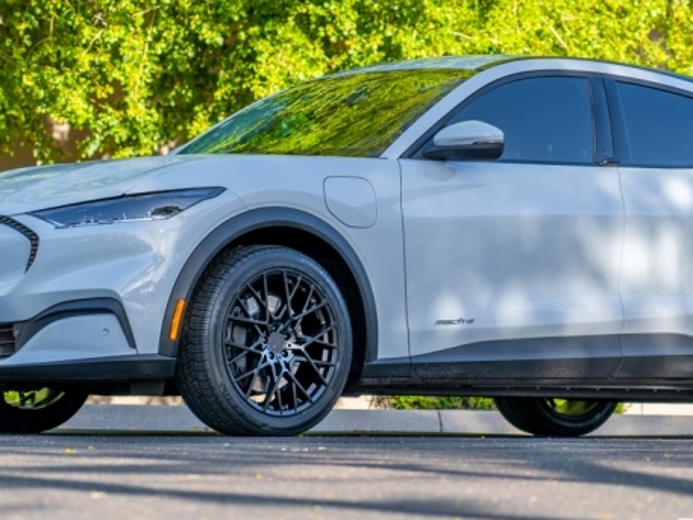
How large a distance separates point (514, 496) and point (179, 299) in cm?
241

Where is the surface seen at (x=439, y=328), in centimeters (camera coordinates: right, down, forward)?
(39, 29, 780)

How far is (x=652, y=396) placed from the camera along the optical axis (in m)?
8.59

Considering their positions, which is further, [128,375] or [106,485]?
[128,375]

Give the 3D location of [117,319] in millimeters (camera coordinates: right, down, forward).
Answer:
(-888, 229, 7142)

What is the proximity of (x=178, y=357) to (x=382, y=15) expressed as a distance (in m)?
8.71

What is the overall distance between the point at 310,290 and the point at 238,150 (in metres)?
1.10

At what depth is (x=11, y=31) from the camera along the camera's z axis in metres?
16.4

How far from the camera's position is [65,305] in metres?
7.17

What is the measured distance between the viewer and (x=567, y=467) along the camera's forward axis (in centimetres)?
600

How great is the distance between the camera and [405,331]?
773 cm

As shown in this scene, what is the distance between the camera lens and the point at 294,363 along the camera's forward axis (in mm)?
7454

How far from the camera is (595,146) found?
27.7 ft

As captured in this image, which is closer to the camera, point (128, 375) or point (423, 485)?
point (423, 485)

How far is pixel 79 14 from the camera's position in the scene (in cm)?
1558

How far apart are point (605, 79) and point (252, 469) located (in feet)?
11.9

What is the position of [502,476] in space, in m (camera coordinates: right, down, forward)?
(0.48, 0.67, 5.64)

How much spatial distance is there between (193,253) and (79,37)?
8.64m

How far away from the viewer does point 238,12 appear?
15508 millimetres

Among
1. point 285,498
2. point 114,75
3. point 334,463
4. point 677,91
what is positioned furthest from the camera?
point 114,75

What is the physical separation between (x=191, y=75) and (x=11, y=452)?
35.8 feet

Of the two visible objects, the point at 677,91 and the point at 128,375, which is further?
the point at 677,91

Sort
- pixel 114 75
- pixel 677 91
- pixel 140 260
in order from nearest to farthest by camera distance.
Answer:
pixel 140 260 → pixel 677 91 → pixel 114 75
